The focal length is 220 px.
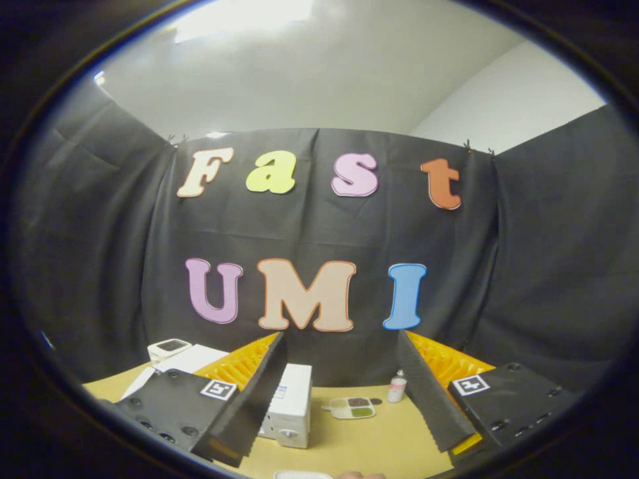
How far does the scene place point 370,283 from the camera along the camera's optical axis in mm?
745

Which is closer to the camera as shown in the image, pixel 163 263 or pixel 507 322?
pixel 507 322

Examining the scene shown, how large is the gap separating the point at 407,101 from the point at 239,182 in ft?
6.33

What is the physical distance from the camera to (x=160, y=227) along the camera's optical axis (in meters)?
0.82

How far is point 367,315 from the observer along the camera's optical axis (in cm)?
73.0

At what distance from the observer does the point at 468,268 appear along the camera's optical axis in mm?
710

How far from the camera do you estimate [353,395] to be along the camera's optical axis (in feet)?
2.05

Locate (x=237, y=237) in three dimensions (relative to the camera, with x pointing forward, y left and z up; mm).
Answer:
(794, 324, 11)

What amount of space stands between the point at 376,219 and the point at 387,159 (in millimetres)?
313

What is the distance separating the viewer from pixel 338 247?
767 millimetres

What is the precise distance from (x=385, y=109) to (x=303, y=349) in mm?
2423

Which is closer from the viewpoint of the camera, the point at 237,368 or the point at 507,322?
the point at 237,368

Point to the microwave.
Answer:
(292, 405)

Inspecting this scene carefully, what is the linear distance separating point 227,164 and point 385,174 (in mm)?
693

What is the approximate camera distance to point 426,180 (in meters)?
0.79

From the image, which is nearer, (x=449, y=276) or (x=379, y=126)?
(x=449, y=276)

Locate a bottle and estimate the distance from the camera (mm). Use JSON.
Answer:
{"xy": [397, 388], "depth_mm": 552}

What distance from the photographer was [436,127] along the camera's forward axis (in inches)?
58.75

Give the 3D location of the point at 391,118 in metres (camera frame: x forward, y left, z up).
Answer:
(1.895, -0.756, 1.537)
